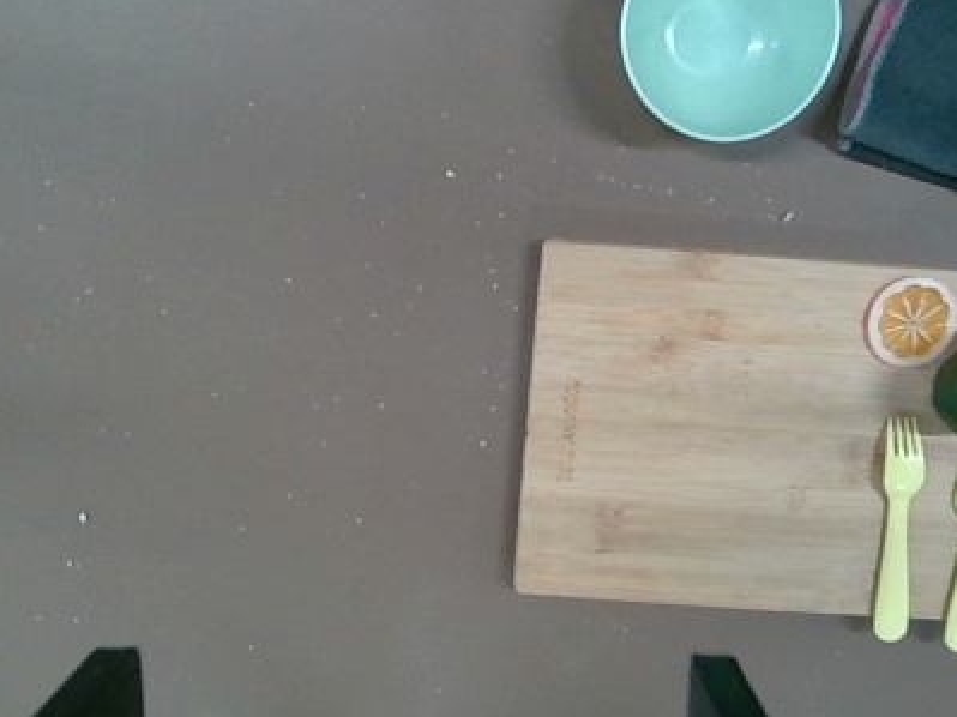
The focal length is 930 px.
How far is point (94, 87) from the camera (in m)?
0.565
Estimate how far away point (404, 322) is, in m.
0.595
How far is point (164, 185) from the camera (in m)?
0.578
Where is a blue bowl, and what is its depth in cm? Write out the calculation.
Pixel: (732, 5)
Edges: (622, 27), (840, 27)
Apparent size = 840 - 622 = 218 px
Real size ≈ 11.8 cm
Distance from the camera = focal length × real size / apparent size = 930 × 11.8 / 218 = 50.3 cm
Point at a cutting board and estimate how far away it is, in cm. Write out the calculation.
Pixel: (711, 396)
Edges: (777, 609), (803, 260)
Apparent size = √((803 - 777)² + (609 - 260)²) = 350 px
Real size ≈ 23.5 cm
Distance from the camera = focal length × real size / apparent size = 930 × 23.5 / 350 = 62.4 cm
